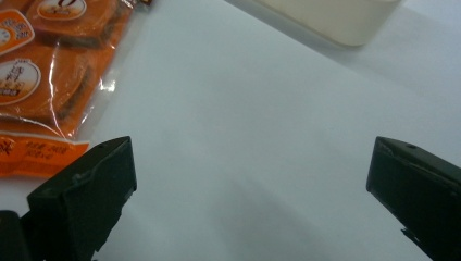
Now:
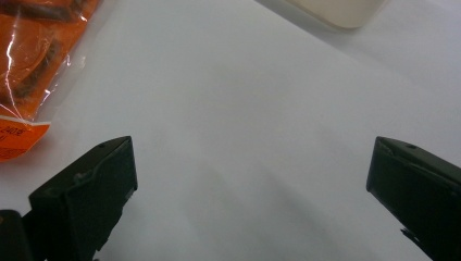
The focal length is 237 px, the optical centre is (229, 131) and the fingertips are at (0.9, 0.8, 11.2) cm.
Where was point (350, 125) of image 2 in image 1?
[354, 133]
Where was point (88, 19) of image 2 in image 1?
[116, 46]
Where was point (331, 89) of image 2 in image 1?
[337, 102]
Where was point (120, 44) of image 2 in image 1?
[144, 68]
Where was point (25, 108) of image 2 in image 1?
[67, 128]
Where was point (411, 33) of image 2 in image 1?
[412, 48]
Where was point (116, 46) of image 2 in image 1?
[141, 69]
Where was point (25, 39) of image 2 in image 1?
[65, 68]
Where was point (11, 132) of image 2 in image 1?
[57, 150]
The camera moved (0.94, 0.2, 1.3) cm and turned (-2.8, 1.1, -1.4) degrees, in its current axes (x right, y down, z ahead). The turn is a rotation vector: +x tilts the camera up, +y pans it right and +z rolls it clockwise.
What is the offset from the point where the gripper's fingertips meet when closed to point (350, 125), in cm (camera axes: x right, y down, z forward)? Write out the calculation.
Same point in image 1: (354, 133)
Lens distortion: small
Corrected for the turn = (354, 133) rotated by (2.8, -1.1, 1.4) degrees = (348, 124)
Disparity in x = 348 - 350 = -2 px, too small to triangulate
Estimated depth ≈ 15.7 cm
Right of the camera = (x - centre x) · depth / focal length = (350 - 229) · 15.7 / 237 = 8.0 cm
Down from the camera = (y - centre y) · depth / focal length = (125 - 131) · 15.7 / 237 = -0.4 cm
Offset = (right, down, depth) - fingertips = (8.0, -0.4, 15.7) - (0.9, 0.8, 11.2) = (7.1, -1.2, 4.5) cm
Would the fingertips close on that exact spot? no
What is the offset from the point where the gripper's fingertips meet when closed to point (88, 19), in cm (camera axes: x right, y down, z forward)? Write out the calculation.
Same point in image 1: (116, 46)
Lens distortion: small
Corrected for the turn = (116, 46) rotated by (2.8, -1.1, 1.4) degrees = (110, 29)
Disparity in x = 110 - 88 = 22 px
Pixels from centre = 110 - 229 = -119 px
Depth = (focal length · move right - pixels from centre · move ahead) / disparity = (237 · 0.94 - (-119) · 1.3) / 22 = (222.78 - (-154.7)) / 22 = 377.48 / 22 = 17.2 cm
Right of the camera ≈ -10.4 cm
Down from the camera ≈ -8.2 cm
Offset = (right, down, depth) - fingertips = (-10.4, -8.2, 17.2) - (0.9, 0.8, 11.2) = (-11.3, -9.0, 6.0) cm
Would the fingertips close on that exact spot? no
